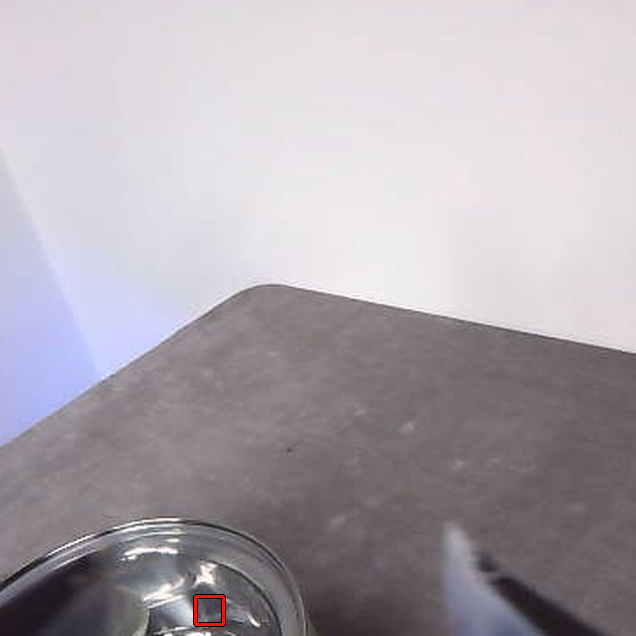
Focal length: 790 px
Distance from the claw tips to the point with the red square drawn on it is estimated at 41.9 cm.
